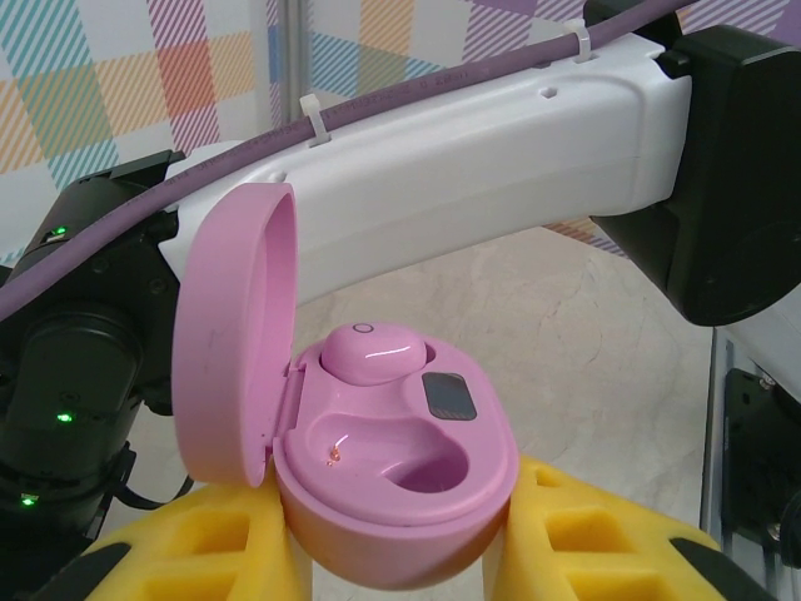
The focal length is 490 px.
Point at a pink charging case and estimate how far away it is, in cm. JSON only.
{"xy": [376, 526], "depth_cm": 6.6}
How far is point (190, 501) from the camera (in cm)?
7.2
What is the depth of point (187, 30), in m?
0.654
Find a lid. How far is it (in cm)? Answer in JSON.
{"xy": [232, 338], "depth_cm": 6.4}
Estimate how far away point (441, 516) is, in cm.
6.6
